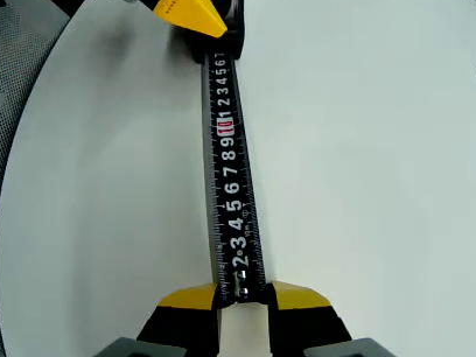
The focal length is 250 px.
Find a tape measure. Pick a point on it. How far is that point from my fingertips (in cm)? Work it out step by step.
Where the fingertips would meet: at (243, 281), depth ~ 12.5 cm
Tape measure: at (233, 222), depth ~ 12.7 cm
Forward = object depth - fingertip depth = 12.7 - 12.5 = 0.2 cm
Right of the fingertips ~ -0.5 cm
Down from the fingertips ~ -3.4 cm
Total distance = sqrt(forward**2 + right**2 + down**2) = sqrt(0.2**2 + (-0.5)**2 + (-3.4)**2) = 3.4 cm
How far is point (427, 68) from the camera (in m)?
0.198
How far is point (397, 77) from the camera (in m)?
0.188
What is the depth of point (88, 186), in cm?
15.1
